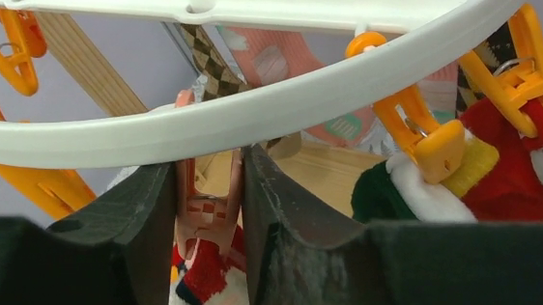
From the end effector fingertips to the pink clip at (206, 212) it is 1.0 inches.
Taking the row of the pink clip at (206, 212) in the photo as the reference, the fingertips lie above it.
